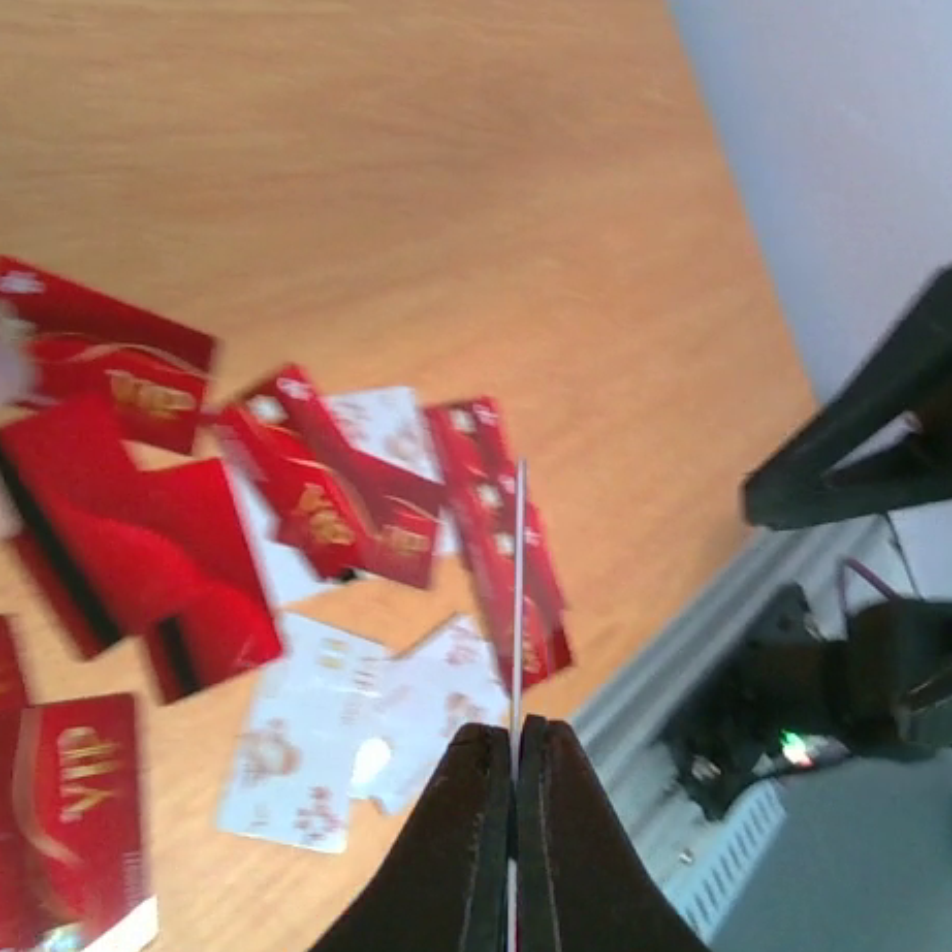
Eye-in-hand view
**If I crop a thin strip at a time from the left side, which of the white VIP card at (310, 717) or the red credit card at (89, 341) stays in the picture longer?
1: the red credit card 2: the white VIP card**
2: the white VIP card

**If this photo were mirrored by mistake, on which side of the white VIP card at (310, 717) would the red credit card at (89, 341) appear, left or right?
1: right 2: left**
1: right

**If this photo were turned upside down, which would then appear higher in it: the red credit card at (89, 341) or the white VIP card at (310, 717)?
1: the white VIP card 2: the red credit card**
1: the white VIP card

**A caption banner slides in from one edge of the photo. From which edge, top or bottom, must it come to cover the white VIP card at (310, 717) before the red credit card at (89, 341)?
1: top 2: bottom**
2: bottom

